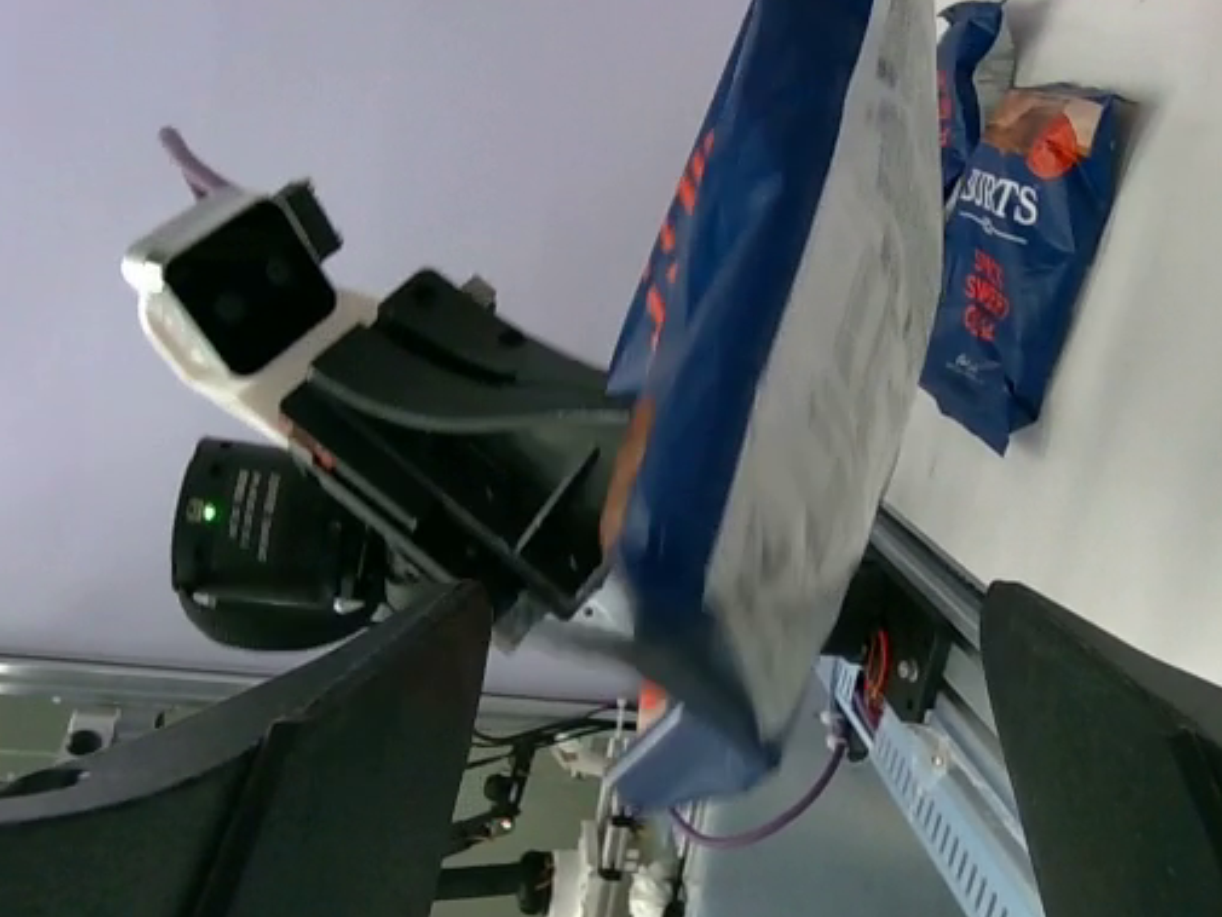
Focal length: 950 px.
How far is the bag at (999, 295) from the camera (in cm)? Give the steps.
True size: about 17.8 cm
Edge pixels: (956, 419), (1073, 88)
Size in pixels = sqrt((1073 - 956)^2 + (419 - 88)^2) = 351 px
Depth = focal length * true size / size in pixels = 950 * 17.8 / 351 = 48.2 cm
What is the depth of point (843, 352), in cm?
14.3
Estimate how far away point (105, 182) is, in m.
0.750
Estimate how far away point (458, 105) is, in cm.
77.7
